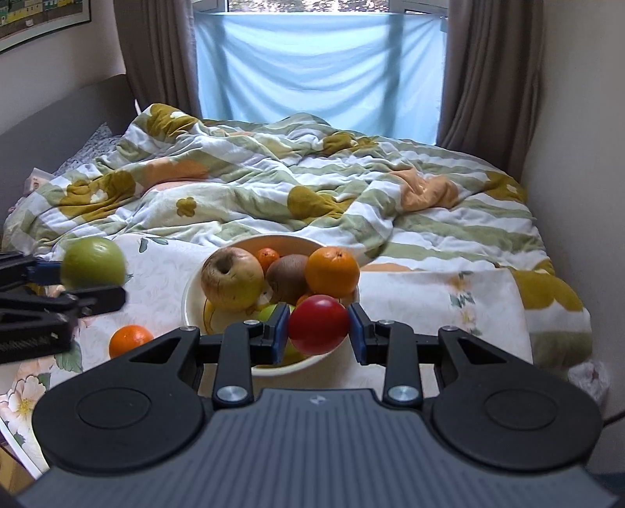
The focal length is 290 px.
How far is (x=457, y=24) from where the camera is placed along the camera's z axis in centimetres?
83.8

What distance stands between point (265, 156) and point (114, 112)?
104.7 cm

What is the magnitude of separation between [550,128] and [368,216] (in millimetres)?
871

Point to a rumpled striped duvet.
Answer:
(274, 188)

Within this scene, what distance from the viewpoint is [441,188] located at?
817mm

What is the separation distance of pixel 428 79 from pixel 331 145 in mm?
646

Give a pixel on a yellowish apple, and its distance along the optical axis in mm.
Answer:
(233, 278), 285 mm

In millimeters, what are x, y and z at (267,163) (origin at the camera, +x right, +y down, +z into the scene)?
(-155, -247, 911)

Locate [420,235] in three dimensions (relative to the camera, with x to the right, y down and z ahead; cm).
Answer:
(27.3, -1.3, 72.8)

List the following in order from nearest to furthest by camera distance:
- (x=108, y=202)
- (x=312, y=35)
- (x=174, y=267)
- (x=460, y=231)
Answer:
(x=174, y=267)
(x=460, y=231)
(x=108, y=202)
(x=312, y=35)

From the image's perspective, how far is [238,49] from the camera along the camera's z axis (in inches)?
49.56

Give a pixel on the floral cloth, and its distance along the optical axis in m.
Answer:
(430, 297), 0.341 m

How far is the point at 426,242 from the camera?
0.71 meters

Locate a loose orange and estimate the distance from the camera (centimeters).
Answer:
(130, 339), 24.4 centimeters

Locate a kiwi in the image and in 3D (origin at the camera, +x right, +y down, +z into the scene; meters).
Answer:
[287, 274], at (-0.031, 0.037, 0.316)

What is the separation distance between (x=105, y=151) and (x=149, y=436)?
4.596 ft

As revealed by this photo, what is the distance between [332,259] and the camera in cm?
29.1

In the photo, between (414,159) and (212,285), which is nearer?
(212,285)

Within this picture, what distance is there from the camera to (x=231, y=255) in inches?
11.90

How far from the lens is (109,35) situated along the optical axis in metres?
1.01

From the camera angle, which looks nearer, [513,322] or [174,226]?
[513,322]

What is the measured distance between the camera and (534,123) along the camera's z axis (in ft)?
2.96

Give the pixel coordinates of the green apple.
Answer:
(94, 263)
